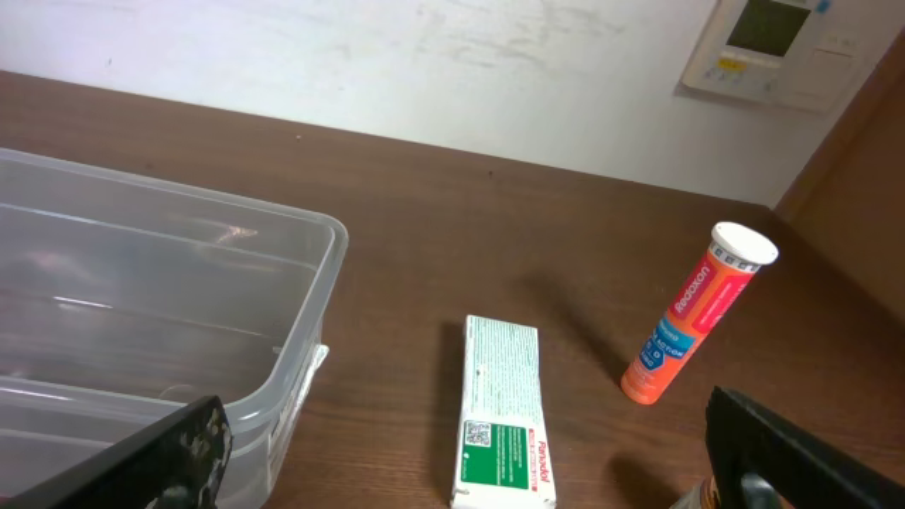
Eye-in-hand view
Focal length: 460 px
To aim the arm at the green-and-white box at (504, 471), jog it 2.7 centimeters right and 12.3 centimeters down.
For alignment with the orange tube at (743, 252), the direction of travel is right.
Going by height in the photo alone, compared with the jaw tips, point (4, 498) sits lower.
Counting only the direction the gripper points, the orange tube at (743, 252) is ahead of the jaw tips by 15.0 centimeters.
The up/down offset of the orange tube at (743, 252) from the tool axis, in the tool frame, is 2.9 centimeters down.
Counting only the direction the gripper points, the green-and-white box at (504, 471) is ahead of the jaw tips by 9.1 centimeters.
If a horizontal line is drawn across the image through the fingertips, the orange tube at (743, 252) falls above it.
